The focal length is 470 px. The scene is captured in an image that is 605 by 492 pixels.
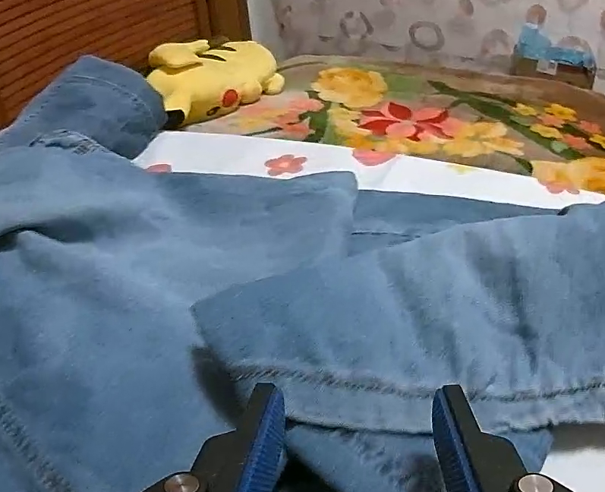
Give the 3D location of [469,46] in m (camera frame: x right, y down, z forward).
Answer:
(0.677, -0.855, 1.770)

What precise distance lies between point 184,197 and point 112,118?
0.174 metres

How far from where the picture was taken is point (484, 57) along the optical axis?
176.4 centimetres

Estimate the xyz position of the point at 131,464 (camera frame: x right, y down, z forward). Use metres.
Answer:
(-0.062, 0.075, 0.146)

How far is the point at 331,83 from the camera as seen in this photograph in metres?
1.204

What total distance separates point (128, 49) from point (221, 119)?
0.311 m

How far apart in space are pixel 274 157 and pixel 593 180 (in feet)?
2.330

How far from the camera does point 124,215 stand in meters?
0.266

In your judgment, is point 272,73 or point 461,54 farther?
point 461,54

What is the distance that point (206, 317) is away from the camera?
0.560ft

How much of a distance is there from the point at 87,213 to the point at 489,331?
0.728 ft

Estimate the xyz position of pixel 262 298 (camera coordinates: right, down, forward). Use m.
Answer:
(-0.015, 0.019, 0.177)

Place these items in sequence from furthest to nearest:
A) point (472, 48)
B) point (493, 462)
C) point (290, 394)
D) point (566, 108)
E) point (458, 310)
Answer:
1. point (472, 48)
2. point (566, 108)
3. point (458, 310)
4. point (290, 394)
5. point (493, 462)

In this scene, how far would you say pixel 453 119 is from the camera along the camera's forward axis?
3.348 ft

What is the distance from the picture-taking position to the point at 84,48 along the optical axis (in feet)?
3.026

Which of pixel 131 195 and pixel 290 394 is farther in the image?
pixel 131 195

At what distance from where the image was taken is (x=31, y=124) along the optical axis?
16.00 inches

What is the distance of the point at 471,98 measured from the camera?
111.1 centimetres

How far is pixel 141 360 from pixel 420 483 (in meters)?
0.119

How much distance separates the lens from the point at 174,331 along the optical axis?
19.9cm

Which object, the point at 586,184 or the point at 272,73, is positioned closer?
the point at 586,184

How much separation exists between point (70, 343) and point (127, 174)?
16.1cm

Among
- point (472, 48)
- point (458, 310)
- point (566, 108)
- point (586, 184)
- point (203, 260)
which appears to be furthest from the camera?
point (472, 48)
